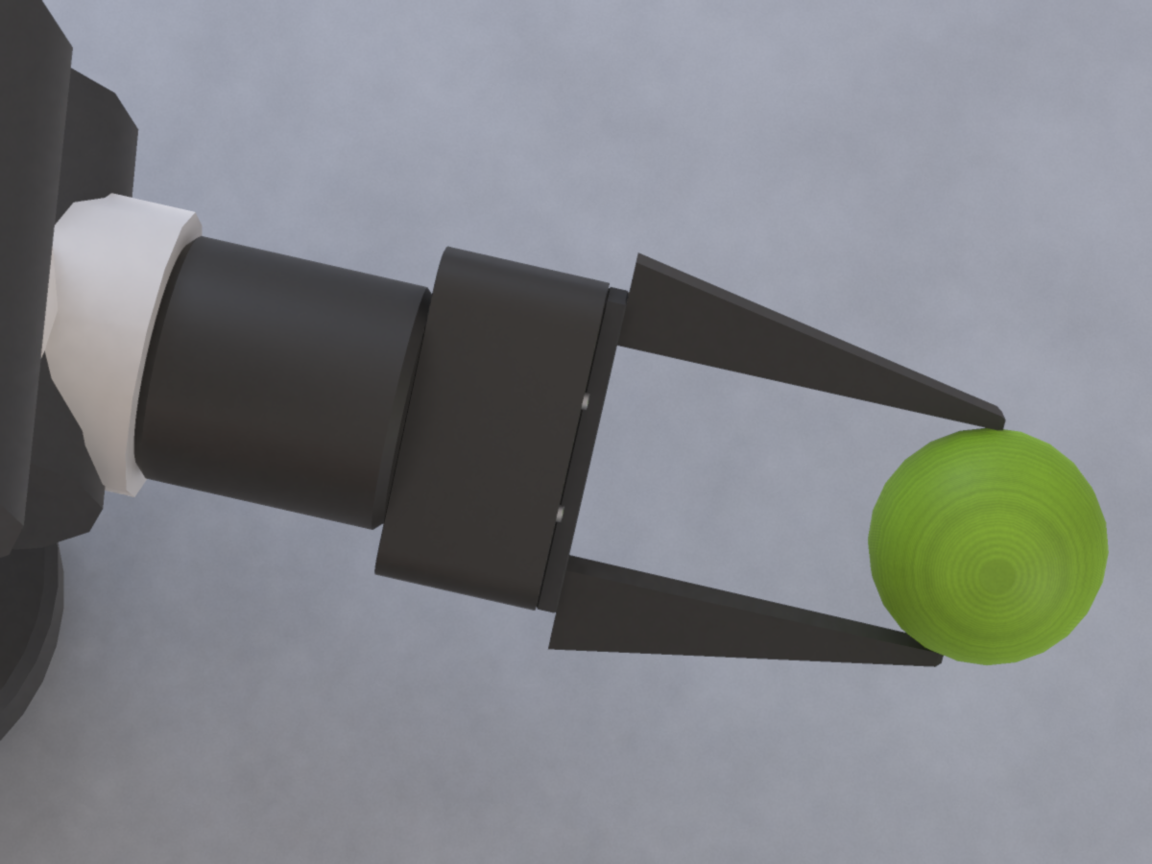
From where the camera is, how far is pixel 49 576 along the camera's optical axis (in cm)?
88.8

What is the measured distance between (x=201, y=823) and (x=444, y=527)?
166mm

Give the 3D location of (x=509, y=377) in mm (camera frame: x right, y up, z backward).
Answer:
(-19, 15, -787)

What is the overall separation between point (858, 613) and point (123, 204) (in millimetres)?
301

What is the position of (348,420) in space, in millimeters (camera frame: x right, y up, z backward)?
(-63, 3, -772)

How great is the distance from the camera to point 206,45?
0.991 meters

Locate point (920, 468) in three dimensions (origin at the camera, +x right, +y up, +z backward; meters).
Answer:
(0.097, -0.010, -0.788)

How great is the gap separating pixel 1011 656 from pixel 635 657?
18.0cm

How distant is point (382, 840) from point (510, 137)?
256 mm

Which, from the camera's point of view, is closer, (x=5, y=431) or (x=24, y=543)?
(x=5, y=431)

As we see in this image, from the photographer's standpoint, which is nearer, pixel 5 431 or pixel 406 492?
pixel 5 431

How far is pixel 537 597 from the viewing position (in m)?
0.803

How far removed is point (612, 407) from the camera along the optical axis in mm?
962

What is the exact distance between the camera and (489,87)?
997mm

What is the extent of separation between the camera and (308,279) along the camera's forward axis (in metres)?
0.787

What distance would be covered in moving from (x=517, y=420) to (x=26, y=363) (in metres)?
0.197

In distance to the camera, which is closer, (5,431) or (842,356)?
(5,431)

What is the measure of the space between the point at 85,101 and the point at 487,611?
235mm

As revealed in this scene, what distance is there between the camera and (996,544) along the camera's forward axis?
0.770m

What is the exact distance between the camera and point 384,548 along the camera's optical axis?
2.627 ft

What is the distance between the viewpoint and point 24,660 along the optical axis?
34.56 inches
